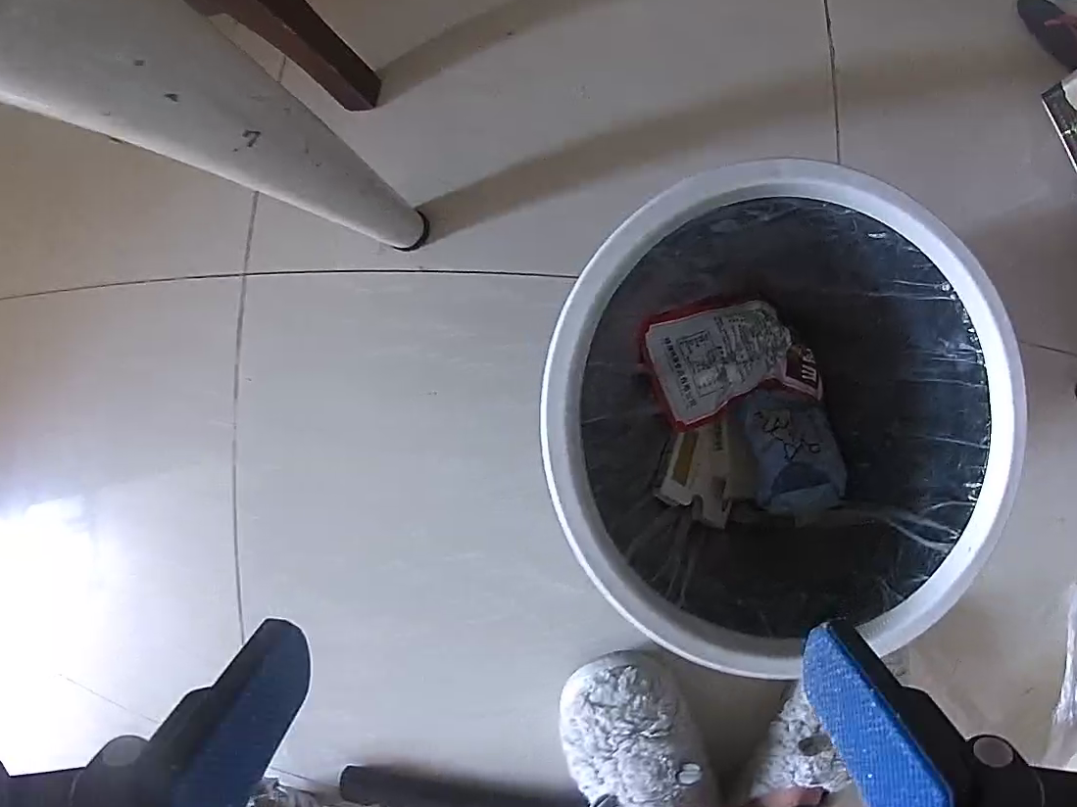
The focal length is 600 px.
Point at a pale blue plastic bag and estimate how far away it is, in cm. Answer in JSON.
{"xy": [794, 450], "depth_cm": 38.8}
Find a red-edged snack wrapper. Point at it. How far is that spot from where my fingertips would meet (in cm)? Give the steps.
Where the fingertips would meet: at (552, 605), depth ≈ 13.1 cm
Red-edged snack wrapper: at (710, 362), depth ≈ 40.5 cm
Ahead = object depth - fingertip depth = 40.5 - 13.1 = 27.4 cm
Right of the fingertips ≈ 11.0 cm
Down from the fingertips ≈ -9.5 cm
Total distance = sqrt(ahead^2 + right^2 + down^2) = sqrt(27.4^2 + 11.0^2 + (-9.5)^2) = 31.0 cm
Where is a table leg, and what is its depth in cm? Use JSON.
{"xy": [156, 69], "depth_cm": 16.3}
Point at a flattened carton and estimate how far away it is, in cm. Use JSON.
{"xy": [691, 475], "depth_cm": 41.7}
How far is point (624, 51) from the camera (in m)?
0.499
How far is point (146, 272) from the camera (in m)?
0.583
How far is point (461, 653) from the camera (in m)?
0.574
